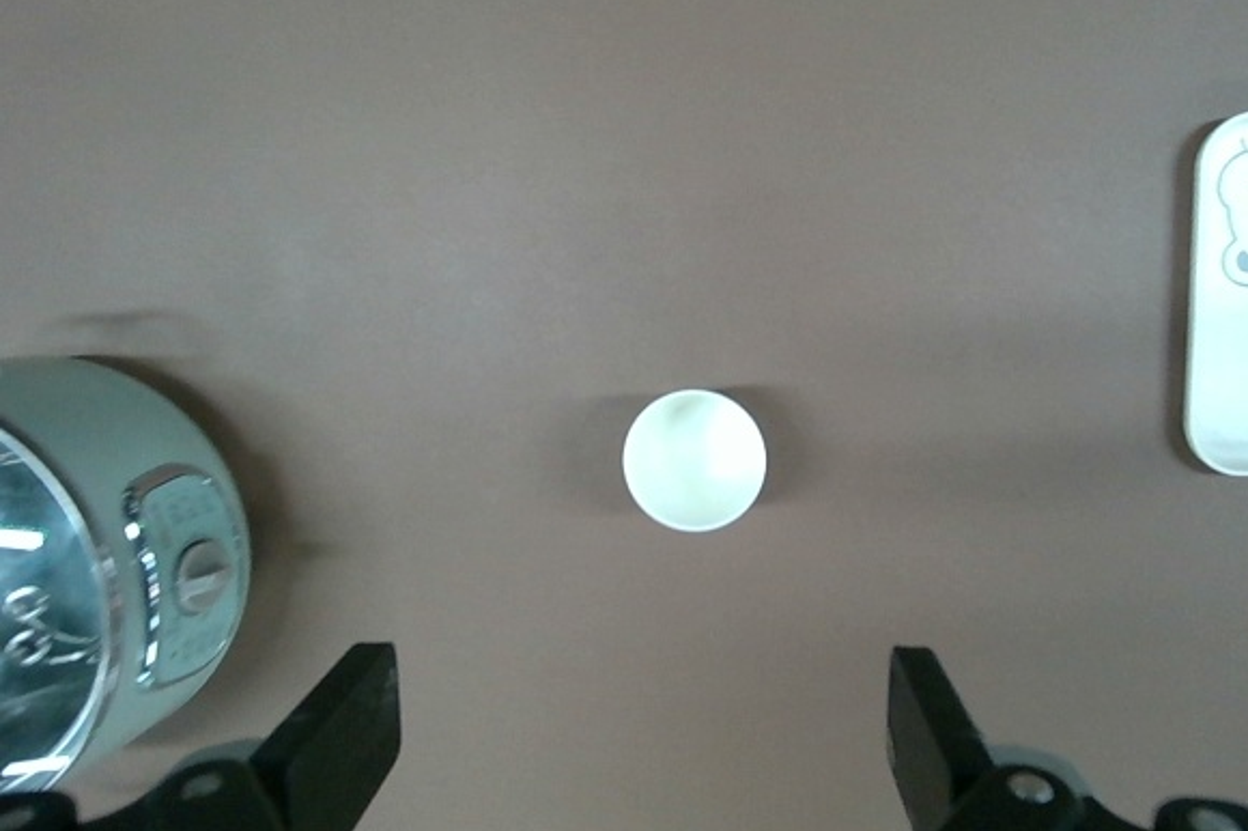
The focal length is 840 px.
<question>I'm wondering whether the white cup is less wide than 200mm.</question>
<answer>Yes.</answer>
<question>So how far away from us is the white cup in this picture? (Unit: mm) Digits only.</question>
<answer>485</answer>
